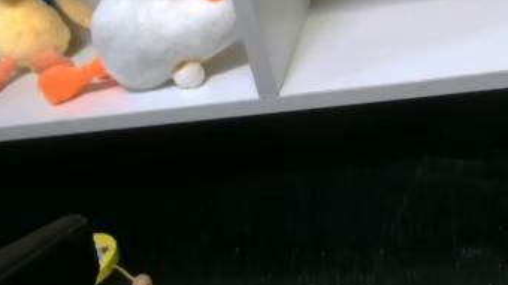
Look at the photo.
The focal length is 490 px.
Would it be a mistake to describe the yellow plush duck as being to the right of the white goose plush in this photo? yes
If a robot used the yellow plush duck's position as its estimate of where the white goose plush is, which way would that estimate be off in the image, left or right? left
